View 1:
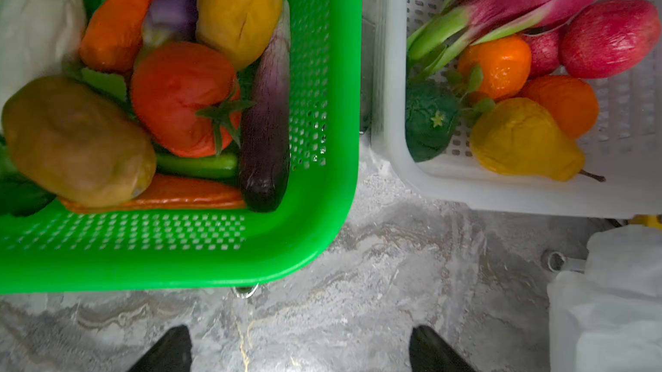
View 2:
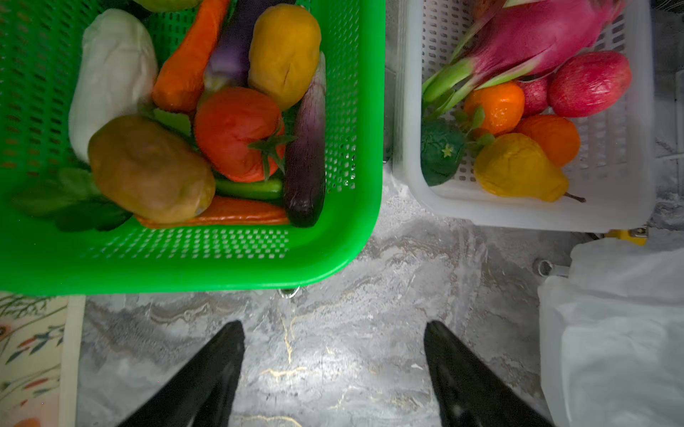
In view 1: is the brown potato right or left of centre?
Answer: left
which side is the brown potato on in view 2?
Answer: left
